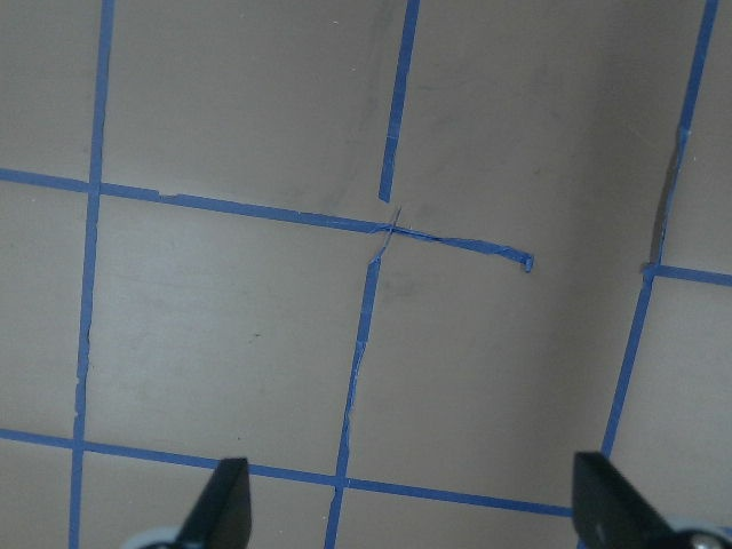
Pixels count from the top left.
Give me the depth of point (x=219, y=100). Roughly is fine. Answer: approx. 44 cm
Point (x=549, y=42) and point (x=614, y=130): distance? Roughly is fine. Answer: approx. 9 cm
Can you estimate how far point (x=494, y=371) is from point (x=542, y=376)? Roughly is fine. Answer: approx. 4 cm
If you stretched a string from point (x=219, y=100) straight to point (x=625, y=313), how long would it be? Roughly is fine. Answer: approx. 39 cm
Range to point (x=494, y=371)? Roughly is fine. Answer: approx. 47 cm
